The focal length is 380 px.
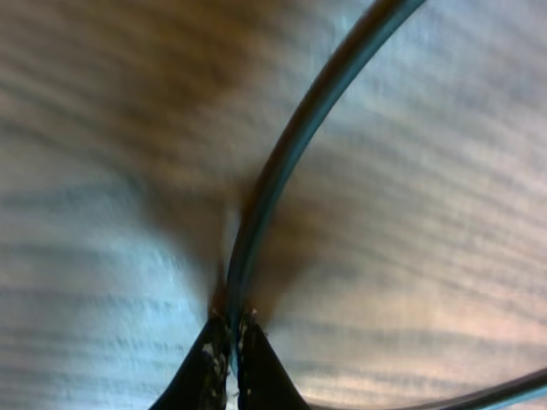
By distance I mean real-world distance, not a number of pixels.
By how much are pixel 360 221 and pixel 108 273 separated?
0.058 metres

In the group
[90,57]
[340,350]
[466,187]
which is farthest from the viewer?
[340,350]

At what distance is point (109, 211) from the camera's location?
0.076 metres

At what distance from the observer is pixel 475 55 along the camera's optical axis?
6.9 centimetres

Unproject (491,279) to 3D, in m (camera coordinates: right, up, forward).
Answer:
(0.053, -0.018, 0.096)

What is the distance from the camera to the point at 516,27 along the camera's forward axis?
0.223 feet

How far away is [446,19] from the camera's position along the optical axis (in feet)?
0.216

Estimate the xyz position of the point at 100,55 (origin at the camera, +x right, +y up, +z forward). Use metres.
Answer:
(-0.030, 0.026, 0.062)

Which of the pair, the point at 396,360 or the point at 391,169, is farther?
the point at 396,360

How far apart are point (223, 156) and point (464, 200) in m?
0.052

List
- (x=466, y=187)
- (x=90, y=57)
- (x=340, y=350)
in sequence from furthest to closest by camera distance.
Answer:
(x=340, y=350) → (x=466, y=187) → (x=90, y=57)

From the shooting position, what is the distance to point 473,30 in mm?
67

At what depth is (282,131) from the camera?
0.072 meters

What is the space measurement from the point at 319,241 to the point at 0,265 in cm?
7.3

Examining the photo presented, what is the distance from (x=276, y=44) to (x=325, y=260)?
0.157 feet

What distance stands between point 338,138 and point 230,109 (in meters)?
0.022

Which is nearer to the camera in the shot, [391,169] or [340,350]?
[391,169]

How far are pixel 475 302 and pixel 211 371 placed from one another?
70 mm

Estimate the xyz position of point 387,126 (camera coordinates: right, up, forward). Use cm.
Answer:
(2.1, 1.5, 7.4)

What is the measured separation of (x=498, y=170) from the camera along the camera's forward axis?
81mm

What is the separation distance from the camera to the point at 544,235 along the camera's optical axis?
0.091 metres

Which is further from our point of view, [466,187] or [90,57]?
[466,187]

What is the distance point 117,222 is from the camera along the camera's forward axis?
0.255ft
